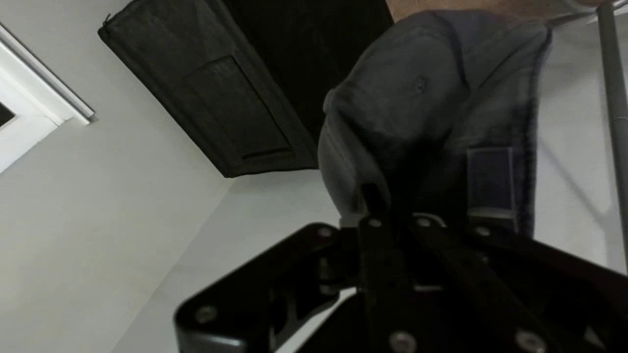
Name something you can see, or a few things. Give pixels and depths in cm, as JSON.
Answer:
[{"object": "cap", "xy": [416, 98], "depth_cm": 16.7}]

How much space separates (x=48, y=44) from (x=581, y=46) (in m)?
1.557

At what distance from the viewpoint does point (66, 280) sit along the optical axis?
1065 mm

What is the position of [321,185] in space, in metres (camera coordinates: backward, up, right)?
(-1.182, -0.026, 0.018)

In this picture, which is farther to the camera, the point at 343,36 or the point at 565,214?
the point at 343,36

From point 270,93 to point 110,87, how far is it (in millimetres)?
642

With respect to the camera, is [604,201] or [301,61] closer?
[604,201]

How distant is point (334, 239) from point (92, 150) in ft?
4.145

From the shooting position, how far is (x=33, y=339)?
3.263 ft

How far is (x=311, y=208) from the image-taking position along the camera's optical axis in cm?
112.3

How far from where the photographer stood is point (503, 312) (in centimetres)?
7.8

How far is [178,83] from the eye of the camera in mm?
1082

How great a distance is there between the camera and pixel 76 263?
1.088 m

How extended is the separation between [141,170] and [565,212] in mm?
1228

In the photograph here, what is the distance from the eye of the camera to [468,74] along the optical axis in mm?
165

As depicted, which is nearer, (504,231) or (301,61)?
(504,231)

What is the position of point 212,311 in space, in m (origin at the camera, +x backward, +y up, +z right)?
(-0.088, -0.033, -0.025)

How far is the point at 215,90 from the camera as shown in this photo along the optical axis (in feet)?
3.423
